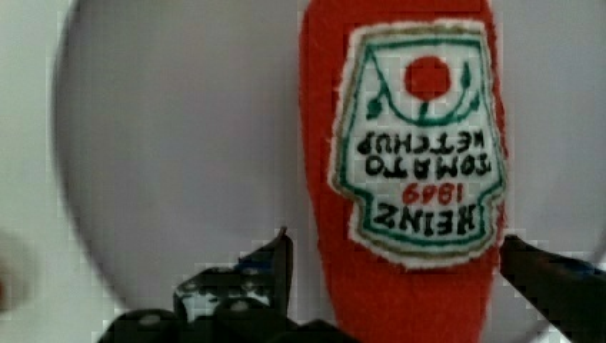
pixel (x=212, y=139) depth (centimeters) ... 18.6
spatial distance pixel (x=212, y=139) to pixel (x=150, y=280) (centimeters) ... 6.5
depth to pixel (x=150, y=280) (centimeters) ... 18.7
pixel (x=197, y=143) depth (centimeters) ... 18.6
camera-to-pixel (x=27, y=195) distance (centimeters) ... 18.5
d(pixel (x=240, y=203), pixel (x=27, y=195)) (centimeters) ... 8.9
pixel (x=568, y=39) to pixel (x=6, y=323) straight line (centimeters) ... 26.9
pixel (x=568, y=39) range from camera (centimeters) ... 18.8
